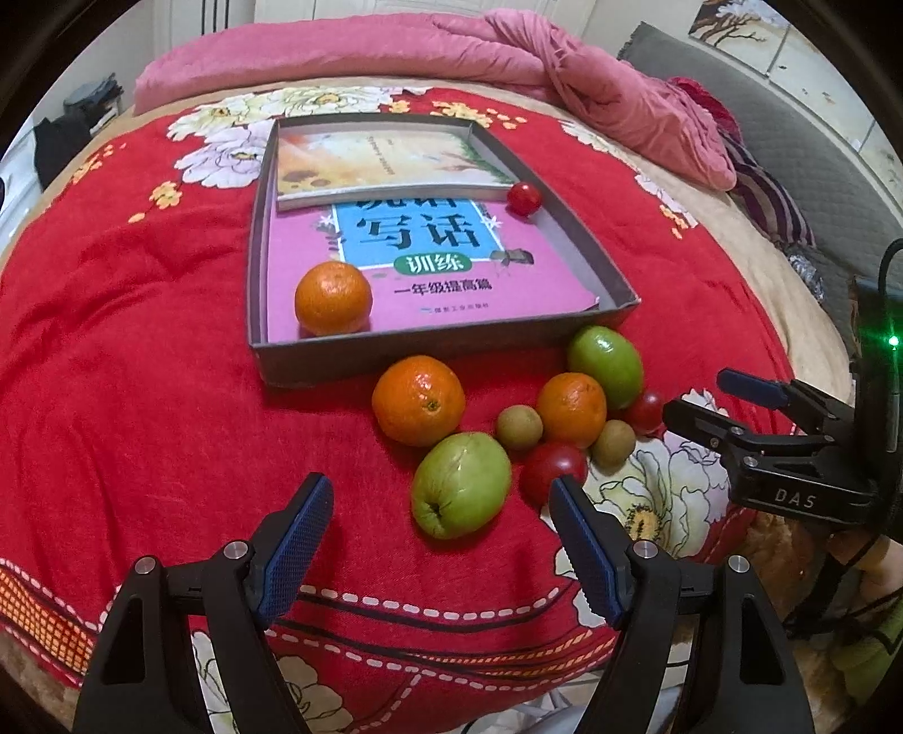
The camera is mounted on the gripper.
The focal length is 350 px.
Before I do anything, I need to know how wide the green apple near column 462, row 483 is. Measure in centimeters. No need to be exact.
5
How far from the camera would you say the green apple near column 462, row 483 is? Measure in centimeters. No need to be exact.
13
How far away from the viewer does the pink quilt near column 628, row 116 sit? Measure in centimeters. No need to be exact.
46
